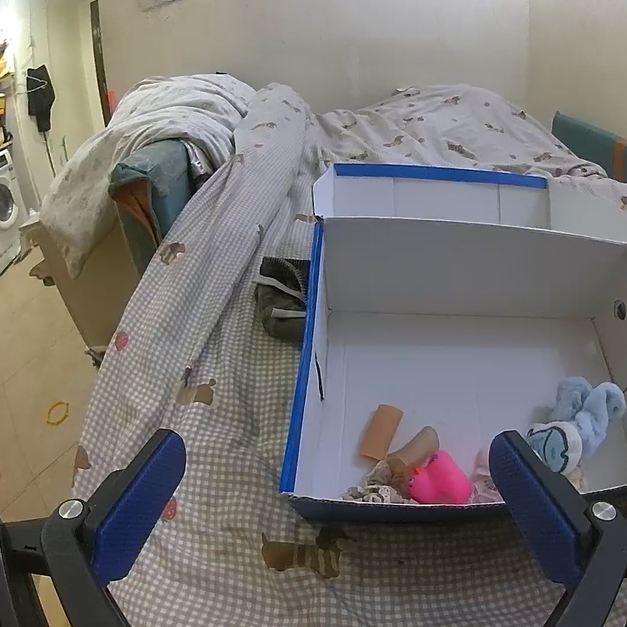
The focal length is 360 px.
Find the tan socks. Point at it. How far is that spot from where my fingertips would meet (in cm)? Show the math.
Where the fingertips would meet: pixel (336, 419), depth ≈ 13.1 cm
Tan socks: pixel (389, 431), depth ≈ 30.4 cm
Ahead = object depth - fingertip depth = 30.4 - 13.1 = 17.3 cm
Right of the fingertips ≈ 4.5 cm
Down from the fingertips ≈ 5.8 cm
Distance = √(ahead² + right² + down²) = √(17.3² + 4.5² + 5.8²) = 18.8 cm
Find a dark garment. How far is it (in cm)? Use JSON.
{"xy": [283, 296], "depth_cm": 44.6}
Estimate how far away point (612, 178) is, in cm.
102.0
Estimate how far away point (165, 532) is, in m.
0.241
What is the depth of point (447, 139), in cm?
106.4
